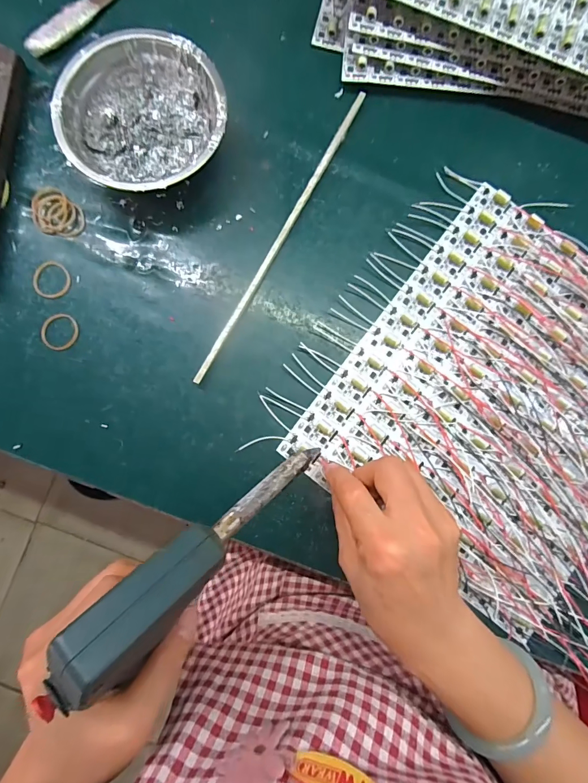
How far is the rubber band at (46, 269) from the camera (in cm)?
30.6
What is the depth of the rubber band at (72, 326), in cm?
30.4
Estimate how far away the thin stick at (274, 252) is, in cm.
30.9
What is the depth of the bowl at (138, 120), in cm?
29.8
